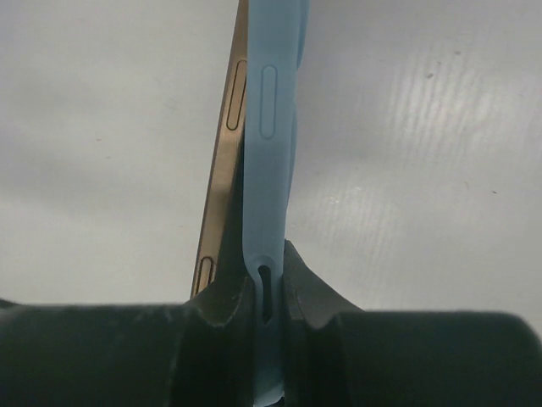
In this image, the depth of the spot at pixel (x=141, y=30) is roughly 21.4 centimetres.
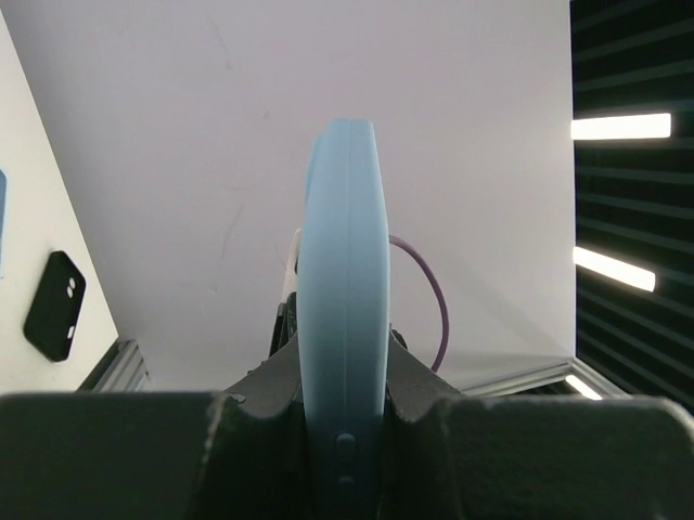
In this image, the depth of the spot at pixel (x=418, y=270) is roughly 83.9 centimetres.
